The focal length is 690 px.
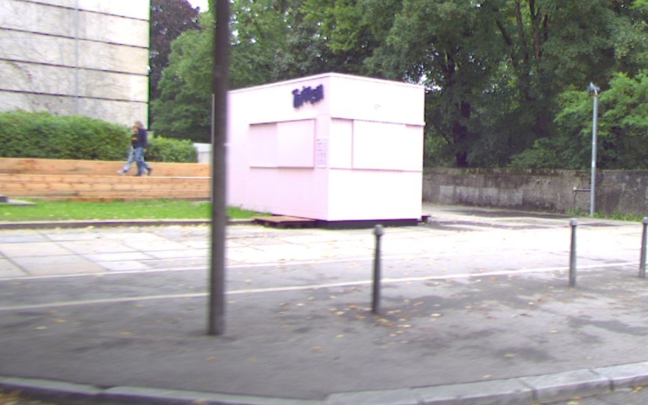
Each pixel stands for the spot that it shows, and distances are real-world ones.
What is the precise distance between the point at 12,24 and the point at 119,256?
2069 cm

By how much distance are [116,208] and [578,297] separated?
40.4ft

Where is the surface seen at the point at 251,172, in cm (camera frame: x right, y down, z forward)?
(-171, -71, 1755)

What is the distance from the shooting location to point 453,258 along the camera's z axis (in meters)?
10.4

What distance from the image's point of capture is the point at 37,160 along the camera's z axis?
22.4 meters

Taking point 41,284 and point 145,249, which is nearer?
point 41,284

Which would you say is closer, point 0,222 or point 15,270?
point 15,270

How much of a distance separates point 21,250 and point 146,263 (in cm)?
210

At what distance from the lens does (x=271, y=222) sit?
15.0 metres

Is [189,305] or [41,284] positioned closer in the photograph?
[189,305]

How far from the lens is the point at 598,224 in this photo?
1667cm

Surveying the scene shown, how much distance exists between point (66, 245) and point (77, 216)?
330 cm

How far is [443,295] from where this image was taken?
7.65 meters

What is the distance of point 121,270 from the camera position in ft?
29.6

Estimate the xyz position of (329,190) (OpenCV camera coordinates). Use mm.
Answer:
(155, -231, 14429)

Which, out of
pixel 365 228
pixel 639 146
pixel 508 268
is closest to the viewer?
pixel 508 268

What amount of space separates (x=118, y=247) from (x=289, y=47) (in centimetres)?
2437

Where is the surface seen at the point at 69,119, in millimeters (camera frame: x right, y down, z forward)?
(-8003, -2569, 24037)

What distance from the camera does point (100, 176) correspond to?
21.8 m

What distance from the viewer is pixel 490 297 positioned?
24.8ft

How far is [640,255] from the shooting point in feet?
37.7

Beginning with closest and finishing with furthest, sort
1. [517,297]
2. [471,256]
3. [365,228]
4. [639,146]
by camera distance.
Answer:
1. [517,297]
2. [471,256]
3. [365,228]
4. [639,146]

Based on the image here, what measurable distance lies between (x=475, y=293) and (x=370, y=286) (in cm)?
123
